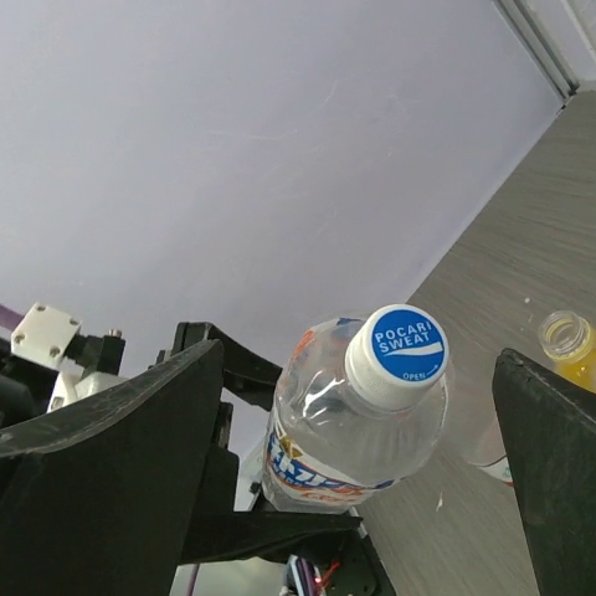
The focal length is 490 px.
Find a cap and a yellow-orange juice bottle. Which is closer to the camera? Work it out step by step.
Cap: at (396, 354), depth ~ 14.9 cm
Yellow-orange juice bottle: at (590, 356), depth ~ 28.9 cm
Comparison: 14.9 < 28.9
Answer: cap
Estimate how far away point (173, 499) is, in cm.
11.2
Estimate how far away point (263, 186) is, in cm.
74.1
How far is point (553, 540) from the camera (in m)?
0.100
